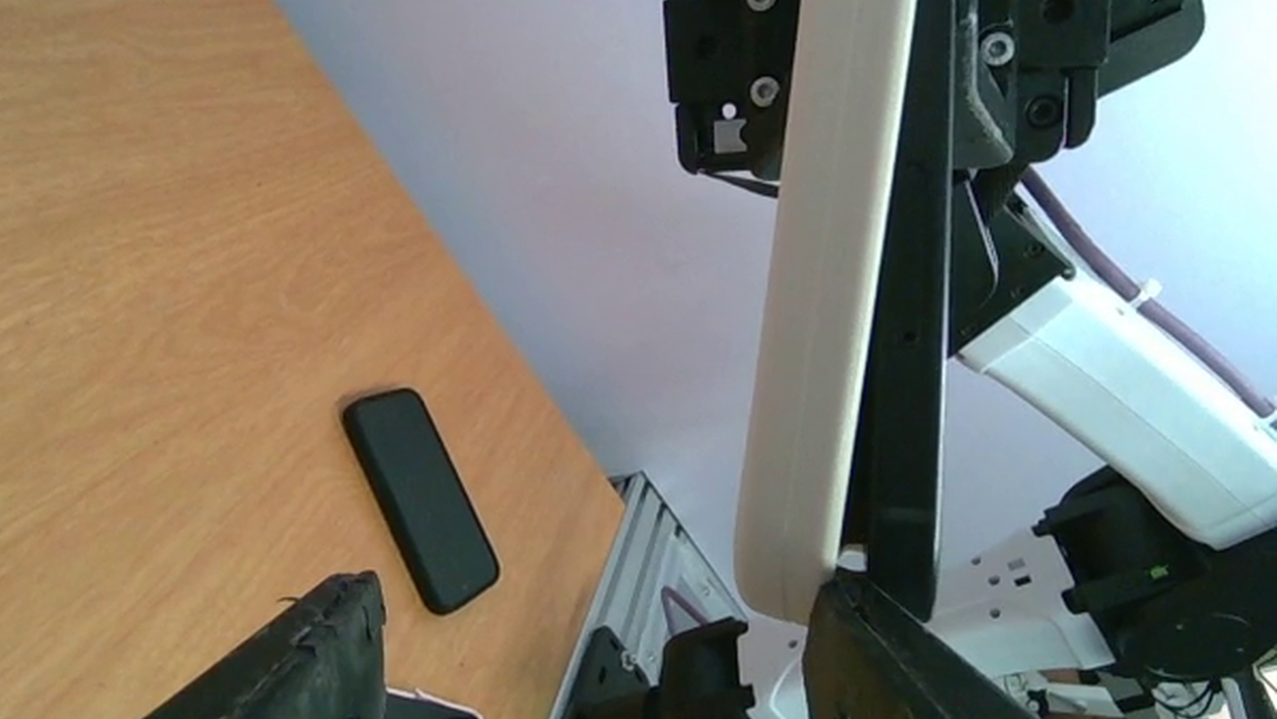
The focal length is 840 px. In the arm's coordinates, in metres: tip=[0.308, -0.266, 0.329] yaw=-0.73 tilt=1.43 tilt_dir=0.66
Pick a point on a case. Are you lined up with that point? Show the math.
Case: pixel (819, 248)
Spot straight below the gripper: below the image
Offset right in the image ~ -0.009 m
Offset up in the image ~ 0.028 m
Image right, in the arm's axes = (cos(yaw), sin(yaw)) = (cos(-0.73), sin(-0.73)) = (0.745, -0.667)
Image up, in the arm's axes = (-sin(yaw), cos(yaw)) = (0.667, 0.745)
Move = offset right * image right + offset up * image up = -0.009 * (0.745, -0.667) + 0.028 * (0.667, 0.745) = (0.012, 0.027) m
Goal = tip + move = (0.308, -0.266) + (0.012, 0.027) = (0.320, -0.239) m
Length of the move = sqrt(0.012**2 + 0.027**2) = 0.030 m
Lined up (within 0.02 m)? 0.030 >= 0.02, so no
